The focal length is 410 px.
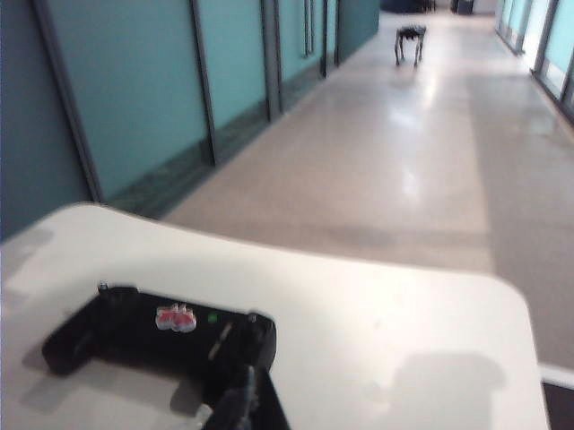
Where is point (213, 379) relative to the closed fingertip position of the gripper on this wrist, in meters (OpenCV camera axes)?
(-0.061, 0.109, 0.264)

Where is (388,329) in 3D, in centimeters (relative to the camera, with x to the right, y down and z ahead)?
(10.6, 12.7, 44.9)

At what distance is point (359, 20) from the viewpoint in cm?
548.5

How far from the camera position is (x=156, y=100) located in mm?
1889

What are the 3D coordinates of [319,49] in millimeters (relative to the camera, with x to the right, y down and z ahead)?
(280, -1672, 4167)

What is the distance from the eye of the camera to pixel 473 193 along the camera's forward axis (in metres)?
2.155

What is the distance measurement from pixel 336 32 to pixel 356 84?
79.1 centimetres

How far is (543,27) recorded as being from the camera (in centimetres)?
402.9

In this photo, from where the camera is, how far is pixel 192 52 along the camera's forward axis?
2106 millimetres

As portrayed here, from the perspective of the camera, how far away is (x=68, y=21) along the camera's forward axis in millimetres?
1389

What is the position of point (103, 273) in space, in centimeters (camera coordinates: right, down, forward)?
(-25.3, 8.1, 55.0)

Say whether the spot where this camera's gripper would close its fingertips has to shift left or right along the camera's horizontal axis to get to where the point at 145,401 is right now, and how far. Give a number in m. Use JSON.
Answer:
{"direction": "left", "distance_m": 0.128}

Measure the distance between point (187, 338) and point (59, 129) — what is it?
4.193 ft

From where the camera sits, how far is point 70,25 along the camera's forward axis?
140.0 centimetres

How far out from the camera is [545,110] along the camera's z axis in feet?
10.815

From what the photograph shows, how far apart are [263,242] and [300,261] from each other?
1.268 metres

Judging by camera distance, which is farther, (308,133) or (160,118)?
(308,133)

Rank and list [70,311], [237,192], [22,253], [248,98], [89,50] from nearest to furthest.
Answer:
[70,311], [22,253], [89,50], [237,192], [248,98]

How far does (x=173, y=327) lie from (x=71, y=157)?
4.197ft

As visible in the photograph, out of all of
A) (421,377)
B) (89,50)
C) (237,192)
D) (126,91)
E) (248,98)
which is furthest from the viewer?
(248,98)

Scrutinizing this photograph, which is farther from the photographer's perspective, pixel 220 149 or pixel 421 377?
pixel 220 149

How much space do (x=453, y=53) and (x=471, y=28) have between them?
154.2 cm

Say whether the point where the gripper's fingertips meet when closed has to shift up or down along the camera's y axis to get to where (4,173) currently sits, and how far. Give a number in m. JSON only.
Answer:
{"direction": "up", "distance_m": 0.159}

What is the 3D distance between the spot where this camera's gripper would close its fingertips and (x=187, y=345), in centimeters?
33.6

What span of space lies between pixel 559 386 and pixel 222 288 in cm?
50.1

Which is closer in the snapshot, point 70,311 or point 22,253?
point 70,311

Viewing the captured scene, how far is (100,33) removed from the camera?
5.004ft
